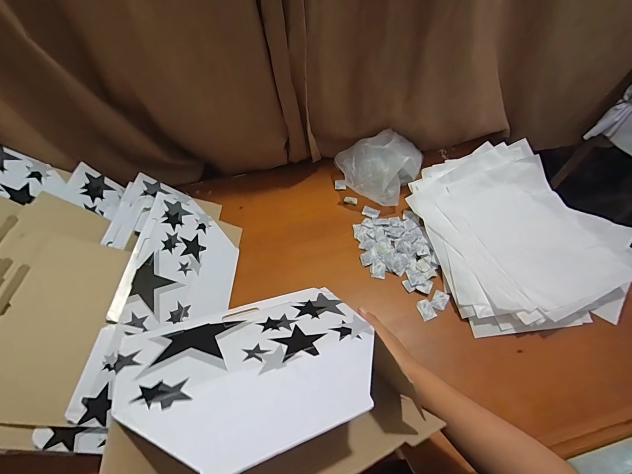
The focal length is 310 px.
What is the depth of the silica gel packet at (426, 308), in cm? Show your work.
Edges: (420, 300), (431, 319)
True span ≈ 4.6 cm
Apparent span = √((431 - 420)² + (319 - 300)²) = 22 px
Depth = focal length × true span / apparent span = 310 × 4.6 / 22 = 64.8 cm
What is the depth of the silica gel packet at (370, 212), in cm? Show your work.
Edges: (362, 209), (379, 215)
True span ≈ 4.5 cm
Apparent span = √((379 - 362)² + (215 - 209)²) = 18 px
Depth = focal length × true span / apparent span = 310 × 4.5 / 18 = 77.5 cm
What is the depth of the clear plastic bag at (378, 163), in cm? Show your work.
Edges: (334, 157), (398, 202)
True span ≈ 20.2 cm
Apparent span = √((398 - 334)² + (202 - 157)²) = 78 px
Depth = focal length × true span / apparent span = 310 × 20.2 / 78 = 80.3 cm
